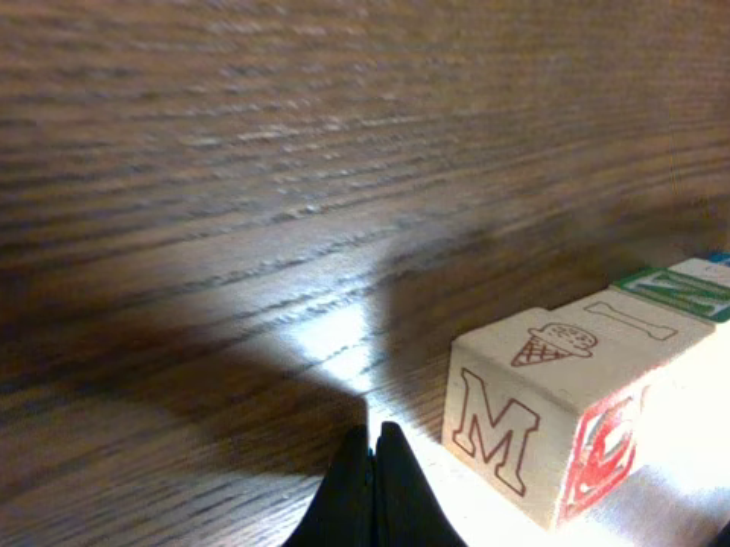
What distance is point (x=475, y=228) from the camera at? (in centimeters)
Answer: The camera is 9.6cm from point (x=475, y=228).
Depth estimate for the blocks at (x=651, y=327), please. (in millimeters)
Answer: Roughly 115mm.
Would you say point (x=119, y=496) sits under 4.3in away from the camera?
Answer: yep
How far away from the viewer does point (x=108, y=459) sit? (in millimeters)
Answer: The camera is 68mm from point (x=108, y=459).
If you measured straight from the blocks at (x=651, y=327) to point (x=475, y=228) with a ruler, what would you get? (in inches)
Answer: That's roughly 2.2in.
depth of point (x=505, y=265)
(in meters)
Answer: Approximately 0.105m.
